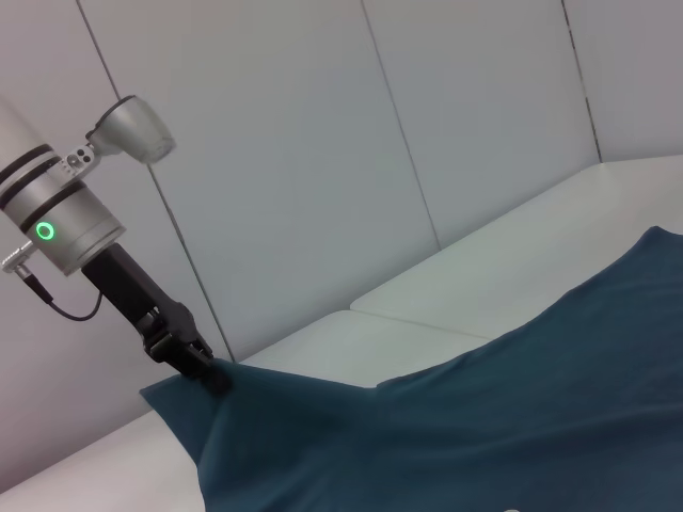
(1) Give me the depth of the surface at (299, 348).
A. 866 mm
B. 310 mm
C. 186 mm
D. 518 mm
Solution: A
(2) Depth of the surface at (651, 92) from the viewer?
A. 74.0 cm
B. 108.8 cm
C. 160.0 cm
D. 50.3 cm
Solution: B
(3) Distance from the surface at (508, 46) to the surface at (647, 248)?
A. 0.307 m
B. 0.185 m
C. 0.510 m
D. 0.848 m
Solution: C
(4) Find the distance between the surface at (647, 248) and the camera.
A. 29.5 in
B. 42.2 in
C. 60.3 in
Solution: A
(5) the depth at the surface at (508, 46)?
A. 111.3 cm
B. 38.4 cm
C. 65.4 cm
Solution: A
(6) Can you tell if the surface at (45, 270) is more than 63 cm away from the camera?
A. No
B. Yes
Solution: B
